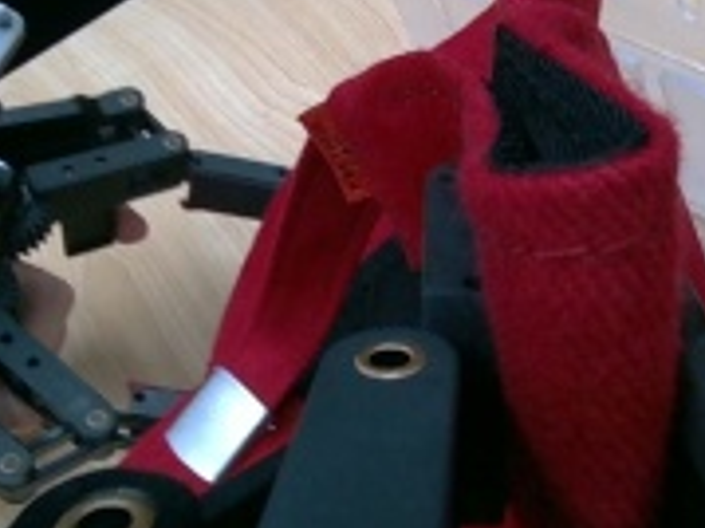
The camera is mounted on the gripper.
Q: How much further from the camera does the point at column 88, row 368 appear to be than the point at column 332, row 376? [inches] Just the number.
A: 11.6
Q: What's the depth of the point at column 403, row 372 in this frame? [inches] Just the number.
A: 2.9
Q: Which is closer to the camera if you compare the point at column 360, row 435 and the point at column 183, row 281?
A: point at column 360, row 435
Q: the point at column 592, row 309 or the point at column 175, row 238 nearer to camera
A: point at column 592, row 309
